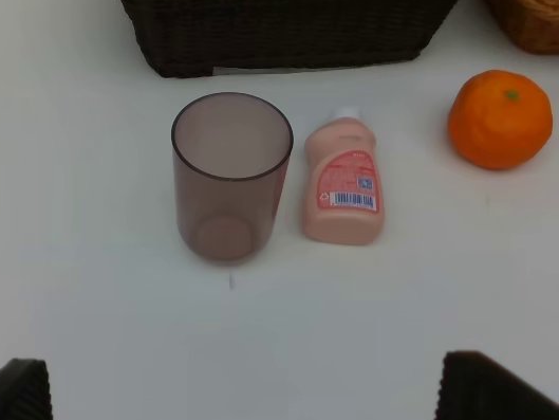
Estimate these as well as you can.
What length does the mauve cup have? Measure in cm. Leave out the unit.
10.7

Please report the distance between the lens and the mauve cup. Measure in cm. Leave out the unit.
37.6

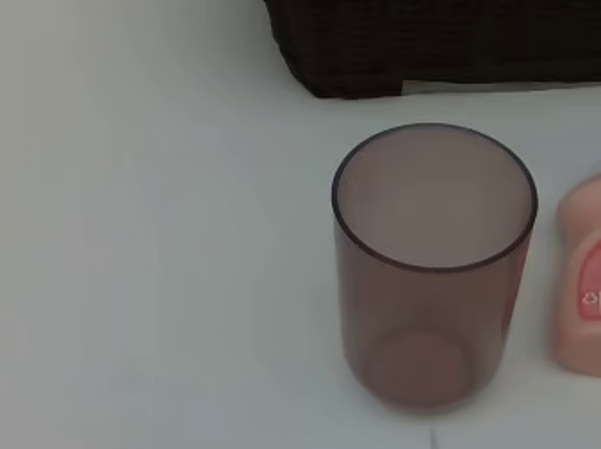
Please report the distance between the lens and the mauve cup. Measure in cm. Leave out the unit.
37.6

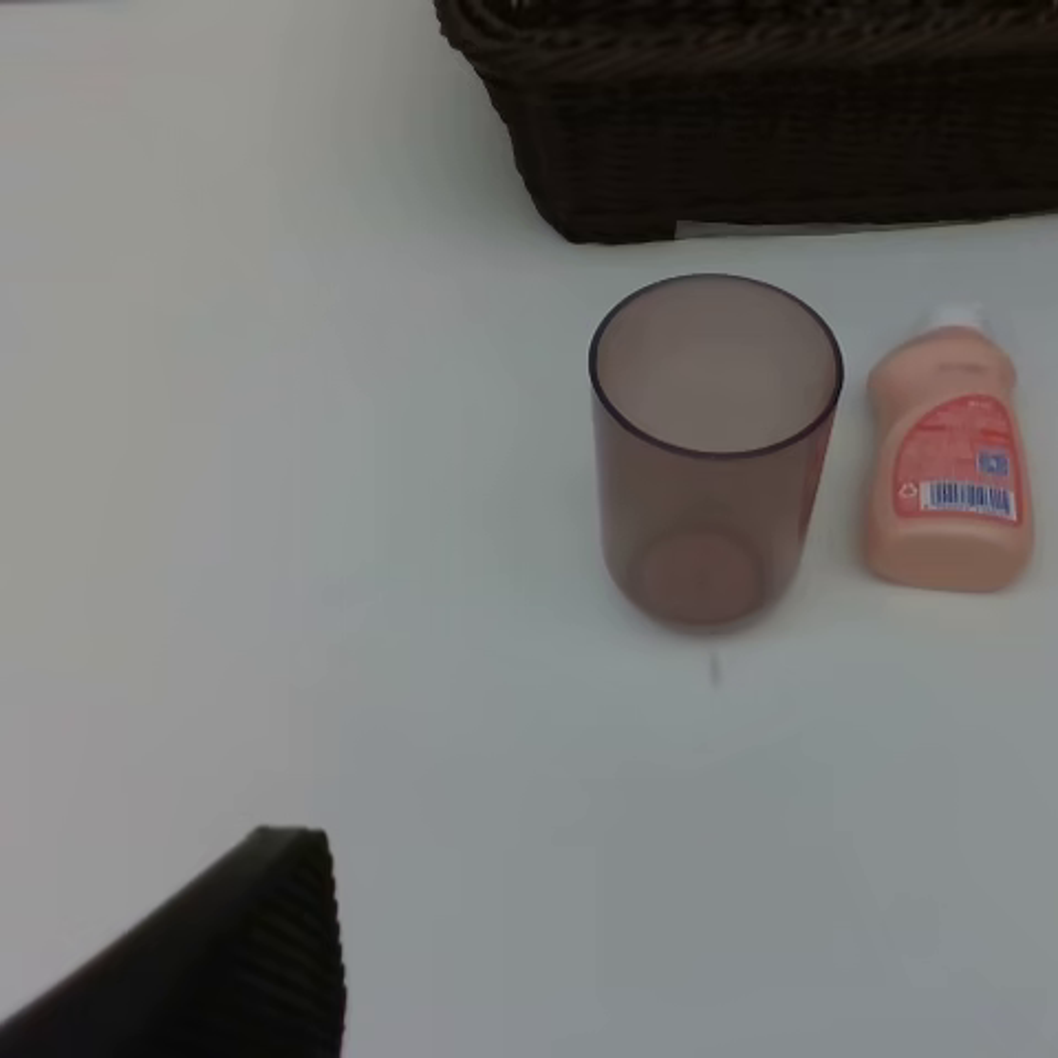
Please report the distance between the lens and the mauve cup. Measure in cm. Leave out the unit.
37.6

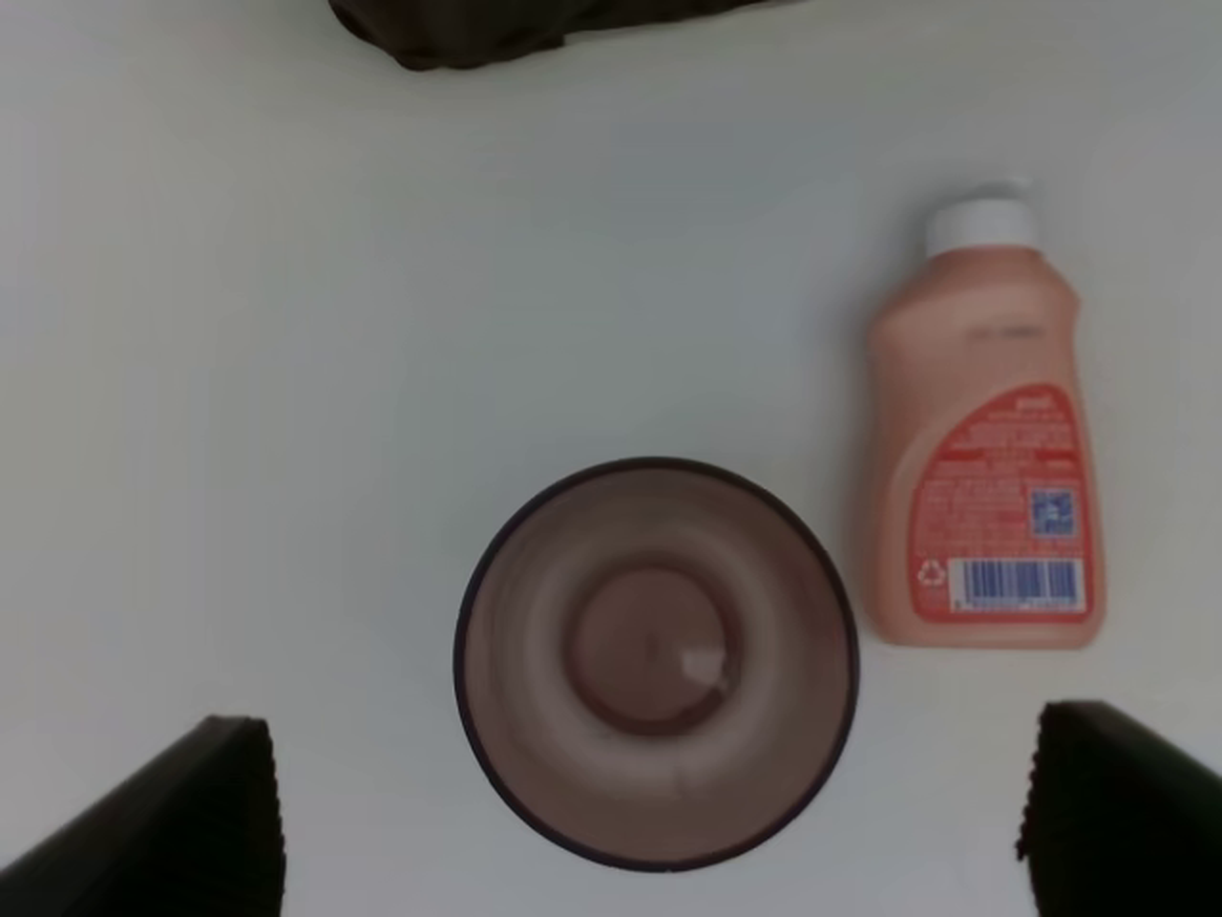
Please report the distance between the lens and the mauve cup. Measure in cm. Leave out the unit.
29.5

